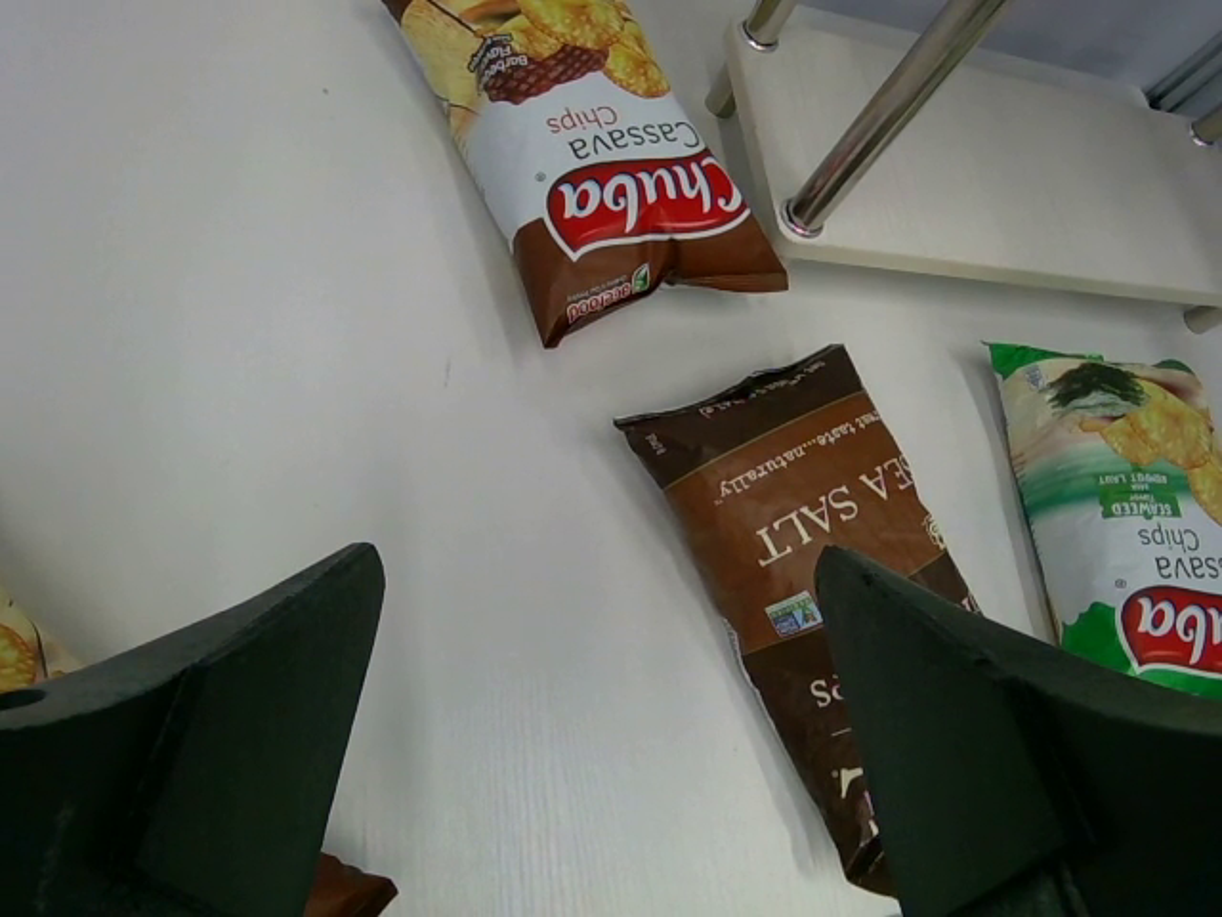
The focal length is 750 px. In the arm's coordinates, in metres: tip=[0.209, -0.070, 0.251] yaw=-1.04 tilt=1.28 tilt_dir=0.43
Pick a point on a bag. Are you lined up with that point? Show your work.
Bag: at (608, 195)
Going straight down, the gripper lands at: (455, 688)
Error right in the image ~ 0.053 m
Error up in the image ~ 0.260 m
Image right, in the arm's axes = (cos(yaw), sin(yaw)) = (cos(-1.04), sin(-1.04)) = (0.506, -0.862)
Image up, in the arm's axes = (-sin(yaw), cos(yaw)) = (0.862, 0.506)
Move = error right * image right + error up * image up = 0.053 * (0.506, -0.862) + 0.260 * (0.862, 0.506) = (0.251, 0.086) m
Target = tip + move = (0.209, -0.070) + (0.251, 0.086) = (0.460, 0.016) m
Length of the move = sqrt(0.251**2 + 0.086**2) = 0.265 m
Lined up (within 0.02 m)? 0.265 >= 0.02, so no
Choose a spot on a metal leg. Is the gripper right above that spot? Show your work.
Metal leg: at (892, 106)
Going straight down, the gripper lands at: (455, 688)
Error right in the image ~ 0.179 m
Error up in the image ~ 0.279 m
Image right, in the arm's axes = (cos(yaw), sin(yaw)) = (cos(-1.04), sin(-1.04)) = (0.506, -0.862)
Image up, in the arm's axes = (-sin(yaw), cos(yaw)) = (0.862, 0.506)
Move = error right * image right + error up * image up = 0.179 * (0.506, -0.862) + 0.279 * (0.862, 0.506) = (0.331, -0.013) m
Target = tip + move = (0.209, -0.070) + (0.331, -0.013) = (0.540, -0.083) m
Length of the move = sqrt(0.331**2 + (-0.013)**2) = 0.331 m
Lined up (within 0.02 m)? 0.331 >= 0.02, so no
